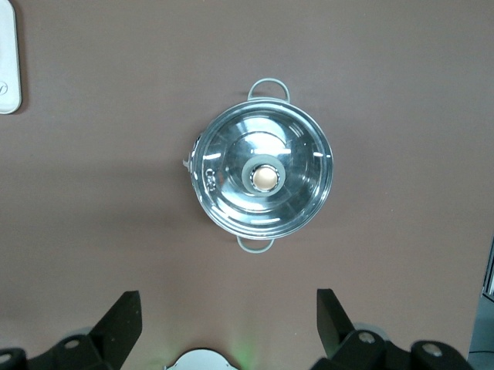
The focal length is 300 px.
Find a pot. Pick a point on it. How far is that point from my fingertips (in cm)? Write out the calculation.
Where the fingertips would meet: at (229, 294), depth ~ 16.4 cm
Pot: at (259, 163), depth ~ 47.1 cm
Ahead = object depth - fingertip depth = 47.1 - 16.4 = 30.7 cm
Right of the fingertips ~ 2.8 cm
Down from the fingertips ~ -9.5 cm
Total distance = sqrt(ahead**2 + right**2 + down**2) = sqrt(30.7**2 + 2.8**2 + (-9.5)**2) = 32.3 cm
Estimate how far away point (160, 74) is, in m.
0.60
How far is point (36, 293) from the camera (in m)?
0.69
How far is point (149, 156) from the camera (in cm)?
63.1
